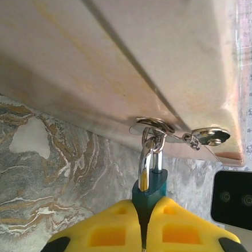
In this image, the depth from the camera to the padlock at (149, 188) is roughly 0.085 m.
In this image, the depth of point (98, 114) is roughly 0.099 m.
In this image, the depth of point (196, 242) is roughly 0.065 m.
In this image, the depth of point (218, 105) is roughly 0.064 m.
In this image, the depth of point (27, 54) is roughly 0.059 m.
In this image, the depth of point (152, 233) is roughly 0.064 m.
